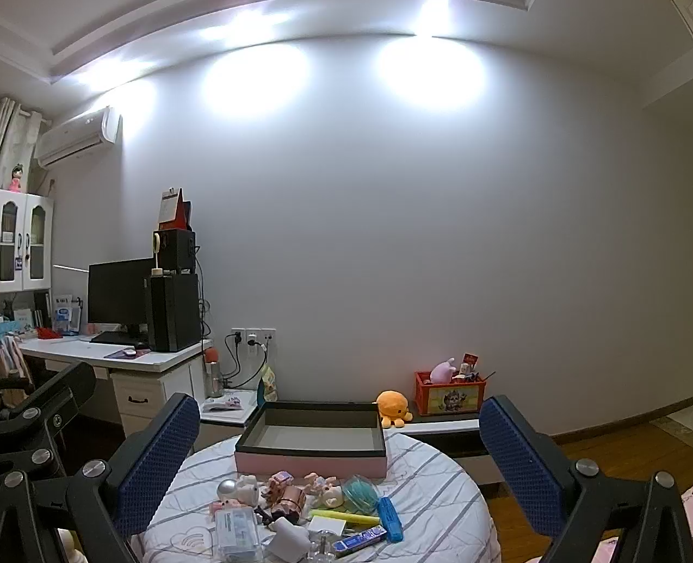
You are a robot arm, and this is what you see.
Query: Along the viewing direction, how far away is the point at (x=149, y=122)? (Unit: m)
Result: 1.76
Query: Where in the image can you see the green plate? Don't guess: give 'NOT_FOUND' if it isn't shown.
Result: NOT_FOUND
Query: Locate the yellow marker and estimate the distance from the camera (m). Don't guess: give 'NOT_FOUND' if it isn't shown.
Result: (x=345, y=517), 0.40 meters
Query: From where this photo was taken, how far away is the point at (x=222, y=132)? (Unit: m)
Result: 1.73
